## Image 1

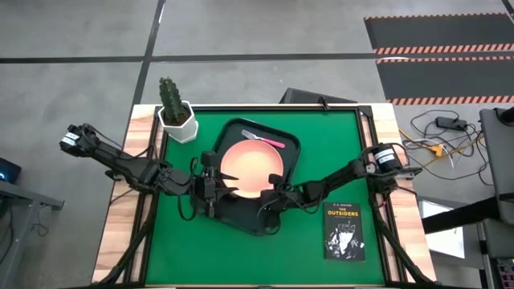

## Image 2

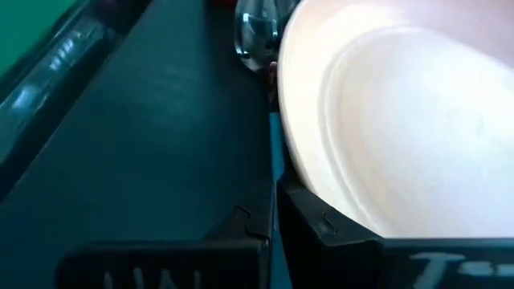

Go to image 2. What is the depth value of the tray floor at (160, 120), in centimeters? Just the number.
14.0
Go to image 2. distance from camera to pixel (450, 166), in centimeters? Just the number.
14.5
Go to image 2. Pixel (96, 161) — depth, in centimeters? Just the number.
12.6
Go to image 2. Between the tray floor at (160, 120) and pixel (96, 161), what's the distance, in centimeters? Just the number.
3.7
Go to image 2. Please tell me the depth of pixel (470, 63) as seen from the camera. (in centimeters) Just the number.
18.1
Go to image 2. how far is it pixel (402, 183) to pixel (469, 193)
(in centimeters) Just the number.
4.1
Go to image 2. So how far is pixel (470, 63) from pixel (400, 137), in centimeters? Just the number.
9.3
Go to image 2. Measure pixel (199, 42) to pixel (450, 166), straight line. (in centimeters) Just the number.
16.7
